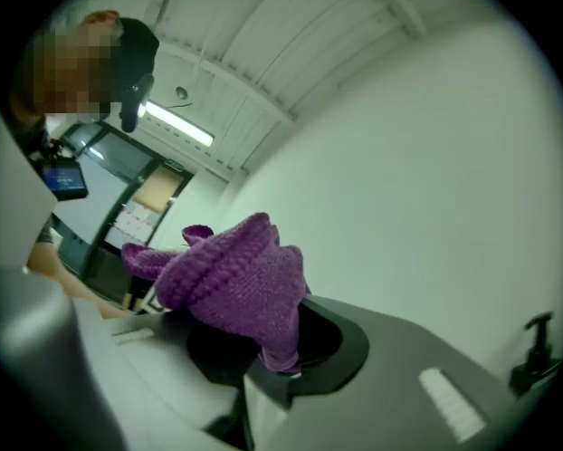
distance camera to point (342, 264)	31.7 cm
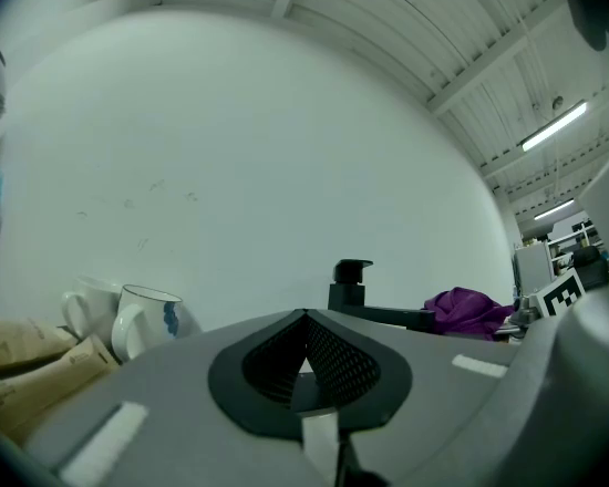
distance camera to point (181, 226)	22.9 cm
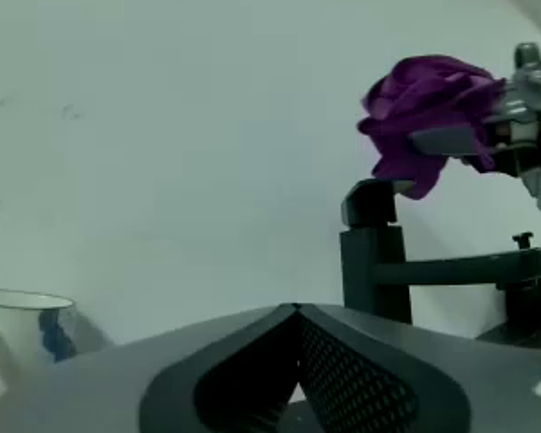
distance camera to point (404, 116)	18.6 cm
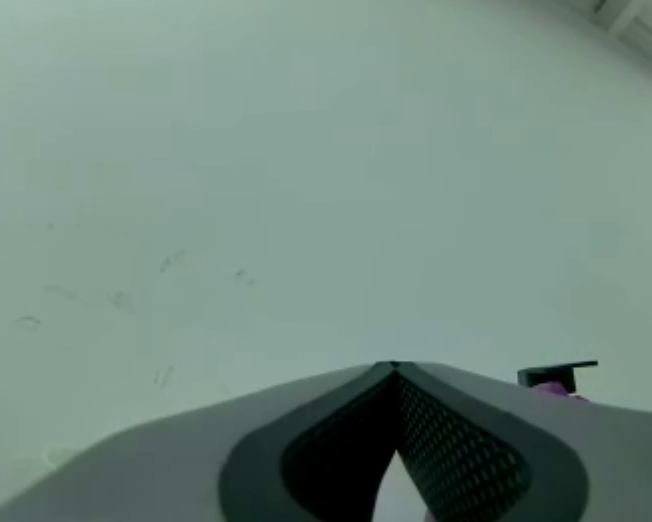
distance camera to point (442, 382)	9.4 cm
